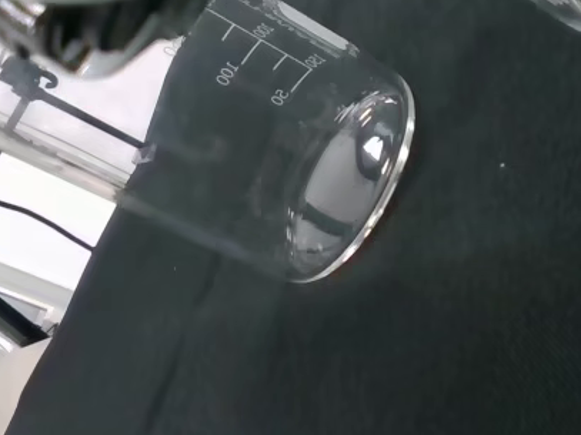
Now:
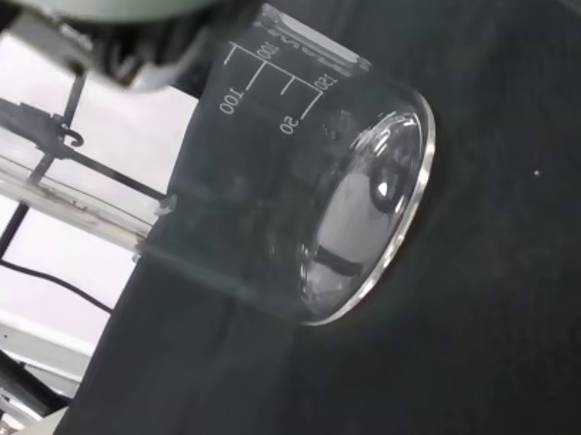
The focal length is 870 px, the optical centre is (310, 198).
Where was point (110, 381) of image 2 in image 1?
[93, 318]
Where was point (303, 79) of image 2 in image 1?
[294, 57]
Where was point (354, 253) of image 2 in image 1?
[338, 219]
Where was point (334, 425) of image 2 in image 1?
[316, 374]
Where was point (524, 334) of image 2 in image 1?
[489, 307]
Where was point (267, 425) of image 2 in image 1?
[253, 370]
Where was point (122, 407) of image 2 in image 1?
[106, 343]
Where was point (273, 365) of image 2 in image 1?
[258, 316]
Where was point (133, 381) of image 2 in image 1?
[117, 320]
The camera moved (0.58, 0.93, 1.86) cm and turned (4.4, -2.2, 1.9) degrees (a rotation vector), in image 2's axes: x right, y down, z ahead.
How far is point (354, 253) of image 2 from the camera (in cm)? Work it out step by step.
In image 1: (338, 219)
Lens distortion: small
Corrected for the turn = (338, 219) rotated by (-4.4, 2.2, -1.9) degrees = (374, 285)
Parallax in y = 285 - 253 = 32 px
Pixels from centre = 285 - 198 = 87 px
Depth = (focal length * move down - pixels from centre * move ahead) / parallax = (870 * 0.93 - 87 * 1.86) / 32 = (809.1 - 161.82) / 32 = 647.28 / 32 = 20.2 cm
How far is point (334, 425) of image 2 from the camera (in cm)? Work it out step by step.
In image 1: (316, 374)
Lens distortion: small
Corrected for the turn = (316, 374) rotated by (-4.4, 2.2, -1.9) degrees = (357, 444)
Parallax in x = 357 - 334 = 23 px
Pixels from centre = 357 - 310 = 47 px
Depth = (focal length * move right - pixels from centre * move ahead) / parallax = (870 * 0.58 - 47 * 1.86) / 23 = (504.6 - 87.42) / 23 = 417.18 / 23 = 18.1 cm
